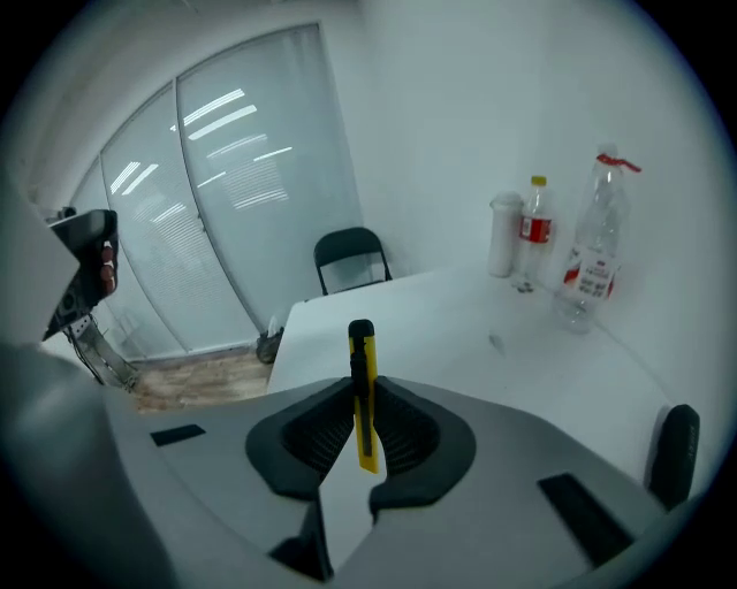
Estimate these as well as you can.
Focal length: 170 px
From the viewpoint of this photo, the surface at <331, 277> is 133.5 centimetres away.
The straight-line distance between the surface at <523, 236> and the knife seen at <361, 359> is 38.8 centimetres.
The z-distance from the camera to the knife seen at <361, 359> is 10.3 centimetres.
